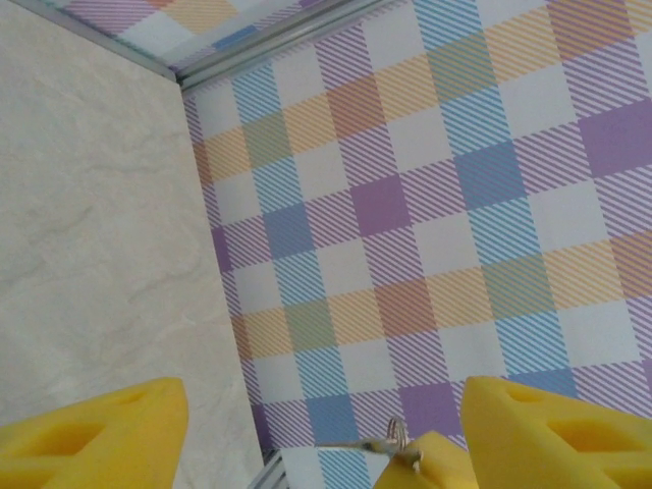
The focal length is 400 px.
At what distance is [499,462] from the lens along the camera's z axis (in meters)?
0.075

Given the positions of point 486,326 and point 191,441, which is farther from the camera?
point 486,326

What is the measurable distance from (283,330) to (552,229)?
1.577 feet

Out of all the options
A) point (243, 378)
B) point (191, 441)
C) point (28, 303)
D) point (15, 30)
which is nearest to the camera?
point (28, 303)

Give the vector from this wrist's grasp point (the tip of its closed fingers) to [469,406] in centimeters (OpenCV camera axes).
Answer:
(3.3, 0.1, -0.3)

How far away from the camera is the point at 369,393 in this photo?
2.292 feet

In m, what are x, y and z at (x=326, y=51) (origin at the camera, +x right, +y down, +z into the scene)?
(0.011, -0.343, 0.703)

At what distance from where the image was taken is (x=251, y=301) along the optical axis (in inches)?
30.35

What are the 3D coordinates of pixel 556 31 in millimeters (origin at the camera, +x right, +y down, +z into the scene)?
(349, -316, 583)

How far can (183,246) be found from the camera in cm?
64.0

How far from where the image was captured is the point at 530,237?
60.5 cm

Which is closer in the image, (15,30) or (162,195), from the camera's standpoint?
(15,30)

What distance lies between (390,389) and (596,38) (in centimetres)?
62.1

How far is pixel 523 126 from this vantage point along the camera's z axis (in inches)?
23.72

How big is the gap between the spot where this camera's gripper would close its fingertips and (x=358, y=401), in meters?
0.663

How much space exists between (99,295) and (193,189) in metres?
0.274

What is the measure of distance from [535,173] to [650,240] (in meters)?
0.177

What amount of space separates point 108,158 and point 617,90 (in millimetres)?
716

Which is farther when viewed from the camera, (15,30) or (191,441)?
(191,441)

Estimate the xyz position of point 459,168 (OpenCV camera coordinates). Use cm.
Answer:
(22.2, -12.3, 63.5)

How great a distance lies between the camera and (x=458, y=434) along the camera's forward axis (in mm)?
651

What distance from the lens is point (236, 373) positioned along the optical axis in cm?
69.3

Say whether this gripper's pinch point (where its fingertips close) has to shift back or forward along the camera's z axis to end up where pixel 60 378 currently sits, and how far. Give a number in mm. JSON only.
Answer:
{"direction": "forward", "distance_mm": 319}

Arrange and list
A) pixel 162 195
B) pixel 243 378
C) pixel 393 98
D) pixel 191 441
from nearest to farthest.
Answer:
pixel 191 441 → pixel 162 195 → pixel 393 98 → pixel 243 378

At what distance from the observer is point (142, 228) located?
0.566 m

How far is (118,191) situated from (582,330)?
27.31 inches

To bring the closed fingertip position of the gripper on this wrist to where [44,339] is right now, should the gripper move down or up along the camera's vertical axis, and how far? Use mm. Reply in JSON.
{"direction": "down", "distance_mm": 61}
